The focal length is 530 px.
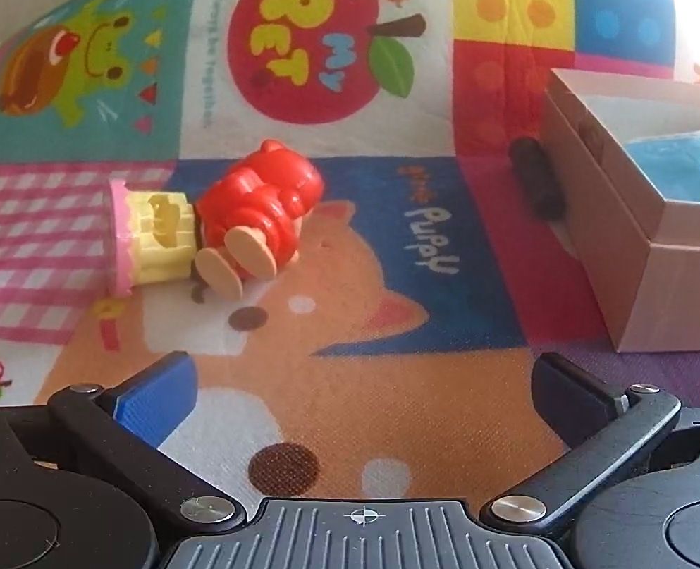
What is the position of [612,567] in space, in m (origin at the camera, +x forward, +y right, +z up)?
(0.050, 0.030, -0.034)

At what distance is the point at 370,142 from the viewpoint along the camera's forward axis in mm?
364

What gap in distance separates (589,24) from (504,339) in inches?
11.46

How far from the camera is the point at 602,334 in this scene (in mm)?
204

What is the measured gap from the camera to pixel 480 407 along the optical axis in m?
0.180

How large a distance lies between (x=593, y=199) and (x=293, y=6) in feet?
0.849

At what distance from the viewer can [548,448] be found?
0.164 m

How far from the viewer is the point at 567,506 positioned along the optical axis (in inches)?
2.51

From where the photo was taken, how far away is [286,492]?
0.156m

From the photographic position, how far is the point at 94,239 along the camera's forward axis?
0.283m

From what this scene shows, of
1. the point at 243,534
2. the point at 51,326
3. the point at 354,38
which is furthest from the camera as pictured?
the point at 354,38

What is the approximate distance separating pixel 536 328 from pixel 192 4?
33.8 cm

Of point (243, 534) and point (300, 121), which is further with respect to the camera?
point (300, 121)

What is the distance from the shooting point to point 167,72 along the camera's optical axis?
35.6 cm

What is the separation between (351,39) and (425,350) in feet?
0.824

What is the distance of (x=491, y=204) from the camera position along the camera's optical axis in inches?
11.78

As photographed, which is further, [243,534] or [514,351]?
[514,351]

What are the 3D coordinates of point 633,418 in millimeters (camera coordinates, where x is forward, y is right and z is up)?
(87, 53, -26)

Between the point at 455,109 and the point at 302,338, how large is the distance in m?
0.231

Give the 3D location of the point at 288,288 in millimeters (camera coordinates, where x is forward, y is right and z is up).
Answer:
(241, -28, -2)

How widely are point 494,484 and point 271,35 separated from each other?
331 millimetres

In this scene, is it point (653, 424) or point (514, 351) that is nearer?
point (653, 424)

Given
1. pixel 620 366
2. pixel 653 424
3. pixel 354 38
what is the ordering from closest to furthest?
pixel 653 424
pixel 620 366
pixel 354 38
